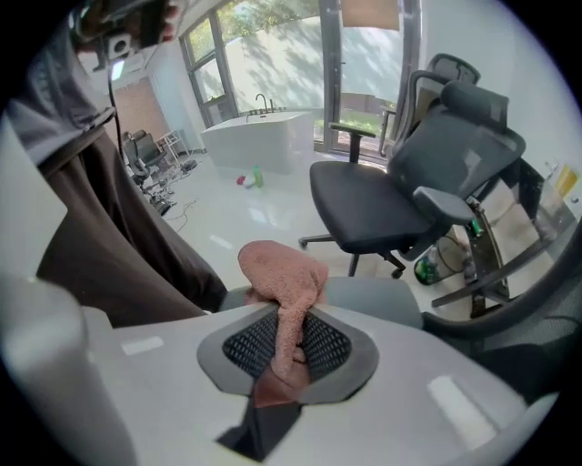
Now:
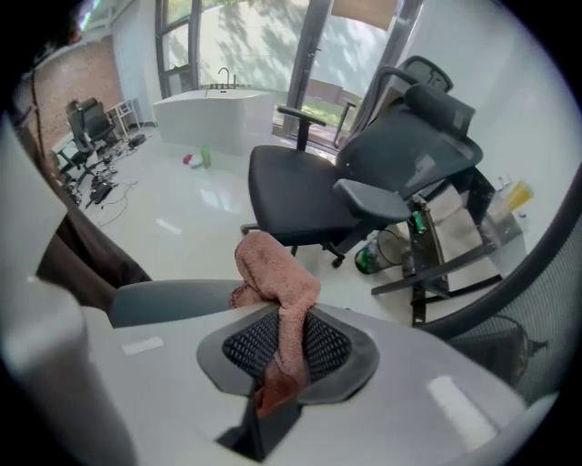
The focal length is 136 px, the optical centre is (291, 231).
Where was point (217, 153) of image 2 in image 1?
[268, 173]
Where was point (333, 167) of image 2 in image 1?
[386, 175]
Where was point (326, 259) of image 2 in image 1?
[384, 270]
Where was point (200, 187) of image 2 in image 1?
[256, 205]
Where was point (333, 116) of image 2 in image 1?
[367, 124]
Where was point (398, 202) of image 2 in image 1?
[462, 204]
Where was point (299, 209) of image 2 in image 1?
[369, 219]
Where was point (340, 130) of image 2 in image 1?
[384, 139]
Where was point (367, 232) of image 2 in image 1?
[436, 238]
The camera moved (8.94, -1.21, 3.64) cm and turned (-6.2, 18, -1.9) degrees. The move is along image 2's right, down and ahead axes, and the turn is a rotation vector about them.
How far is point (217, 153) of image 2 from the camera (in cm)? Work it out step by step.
Same point in image 1: (268, 173)
Lens distortion: too large to triangulate
Depth by eye ≈ 124.9 cm
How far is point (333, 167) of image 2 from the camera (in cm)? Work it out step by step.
Same point in image 1: (386, 175)
Lens distortion: too large to triangulate
Depth by eye ≈ 68.3 cm
